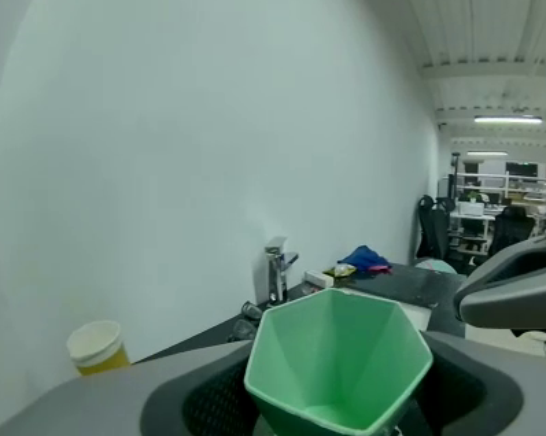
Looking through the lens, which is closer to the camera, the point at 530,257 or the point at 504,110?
the point at 530,257

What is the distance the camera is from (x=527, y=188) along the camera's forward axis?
2.584 metres

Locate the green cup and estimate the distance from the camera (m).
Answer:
[336, 364], 0.089 m

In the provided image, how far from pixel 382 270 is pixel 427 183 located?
8.674 feet

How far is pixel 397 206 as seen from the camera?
142.8 cm

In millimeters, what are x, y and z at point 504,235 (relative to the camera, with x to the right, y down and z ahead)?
(2548, 134, 1397)

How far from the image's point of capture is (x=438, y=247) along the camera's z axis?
1320 millimetres

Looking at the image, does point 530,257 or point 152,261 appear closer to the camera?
point 530,257

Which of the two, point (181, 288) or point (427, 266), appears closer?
point (181, 288)

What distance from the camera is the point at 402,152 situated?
146.7cm

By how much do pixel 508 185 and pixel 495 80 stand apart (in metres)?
3.147

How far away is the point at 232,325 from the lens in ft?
1.568

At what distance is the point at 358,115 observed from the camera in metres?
0.910

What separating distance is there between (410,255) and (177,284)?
2.286 m

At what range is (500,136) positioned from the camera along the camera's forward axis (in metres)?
2.807

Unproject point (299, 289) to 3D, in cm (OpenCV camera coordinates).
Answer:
(7.6, 22.4, 62.2)

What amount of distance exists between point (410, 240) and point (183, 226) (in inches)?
85.73

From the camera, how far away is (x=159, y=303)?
1.318 feet
